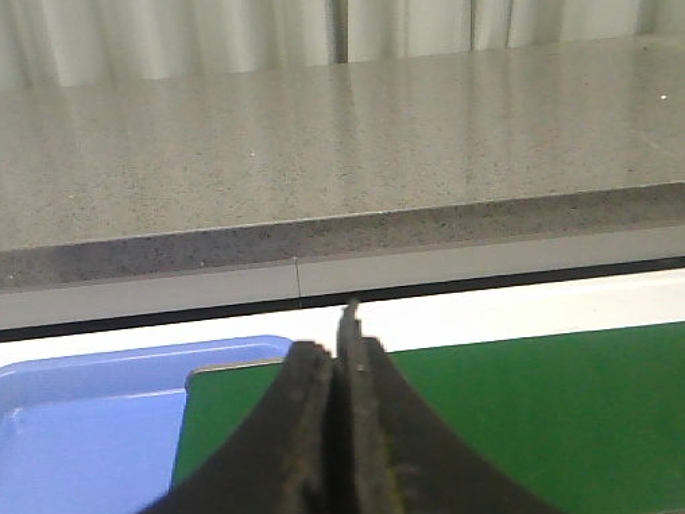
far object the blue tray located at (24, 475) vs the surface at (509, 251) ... The surface at (509, 251).
